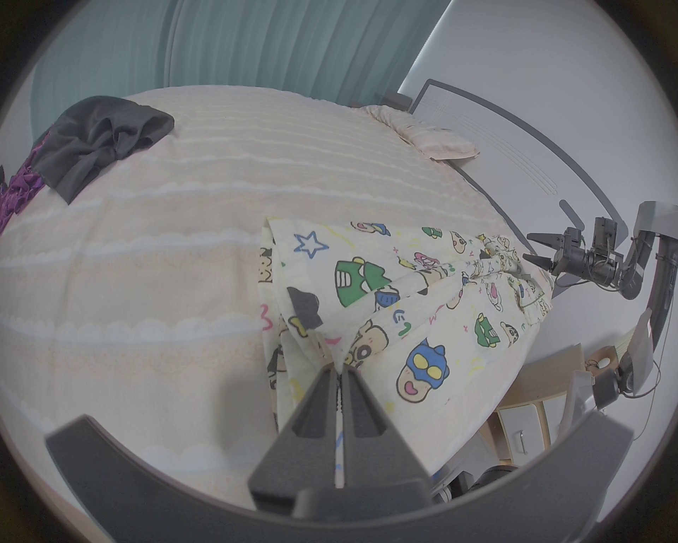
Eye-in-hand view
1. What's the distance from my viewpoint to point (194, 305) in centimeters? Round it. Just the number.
10
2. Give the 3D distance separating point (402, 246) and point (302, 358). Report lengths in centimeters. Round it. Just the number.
17
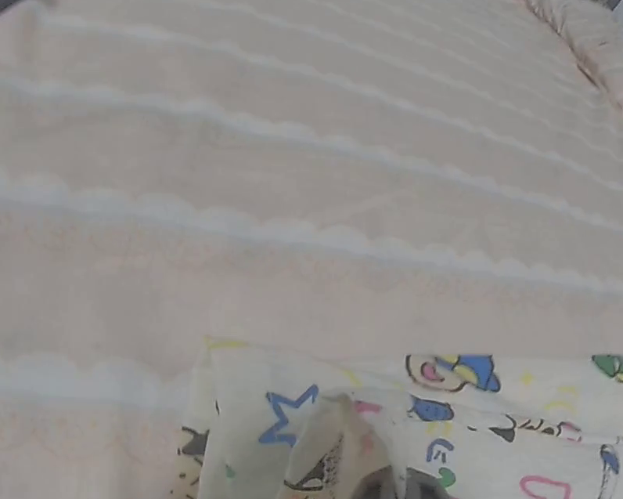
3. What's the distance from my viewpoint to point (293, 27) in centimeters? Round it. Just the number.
33
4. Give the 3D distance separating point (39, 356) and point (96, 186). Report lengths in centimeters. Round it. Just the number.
8
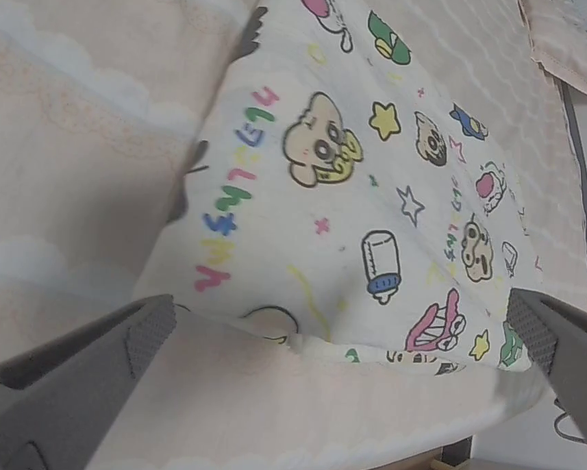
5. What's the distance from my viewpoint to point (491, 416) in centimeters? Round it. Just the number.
34
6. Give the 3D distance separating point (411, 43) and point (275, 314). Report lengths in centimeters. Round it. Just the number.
27
